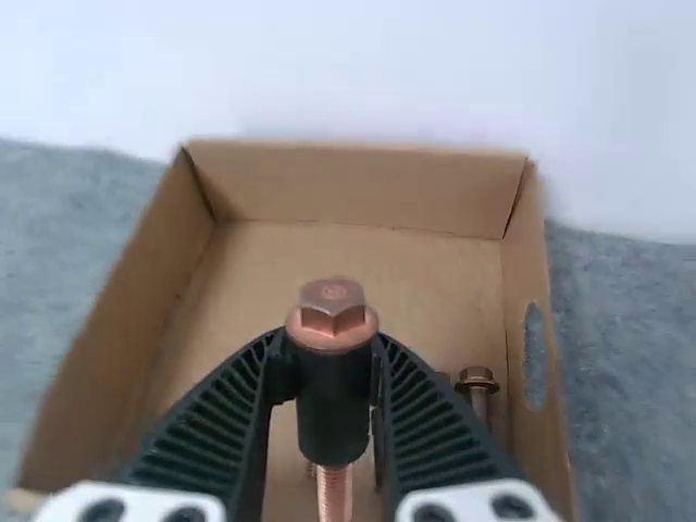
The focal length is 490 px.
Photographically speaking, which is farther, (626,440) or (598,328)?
(598,328)

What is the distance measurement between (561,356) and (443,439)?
0.20 m

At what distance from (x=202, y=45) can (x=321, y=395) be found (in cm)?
23.9

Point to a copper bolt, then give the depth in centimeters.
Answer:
(332, 310), 11.0 centimeters

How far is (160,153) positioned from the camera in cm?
36.5

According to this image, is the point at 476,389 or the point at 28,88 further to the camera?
the point at 28,88

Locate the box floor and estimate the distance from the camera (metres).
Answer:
(284, 283), 0.293 metres

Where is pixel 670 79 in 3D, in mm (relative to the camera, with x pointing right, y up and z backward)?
(150, 88, -237)

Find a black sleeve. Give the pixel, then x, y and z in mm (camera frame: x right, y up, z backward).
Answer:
(334, 408), at (-6, -36, -121)

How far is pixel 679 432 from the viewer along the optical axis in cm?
23.7

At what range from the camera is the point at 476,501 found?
0.07 m

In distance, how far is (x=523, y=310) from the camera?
0.792 ft

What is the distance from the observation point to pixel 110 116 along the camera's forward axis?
34.6 centimetres

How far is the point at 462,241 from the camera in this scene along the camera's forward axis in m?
0.30

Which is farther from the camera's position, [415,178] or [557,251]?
[557,251]

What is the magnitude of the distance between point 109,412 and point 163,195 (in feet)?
0.36

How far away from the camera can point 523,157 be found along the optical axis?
0.25m

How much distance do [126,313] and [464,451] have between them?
0.20m

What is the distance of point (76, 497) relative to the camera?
0.234ft

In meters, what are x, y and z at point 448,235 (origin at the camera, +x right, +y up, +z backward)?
(0.056, 0.016, -0.304)
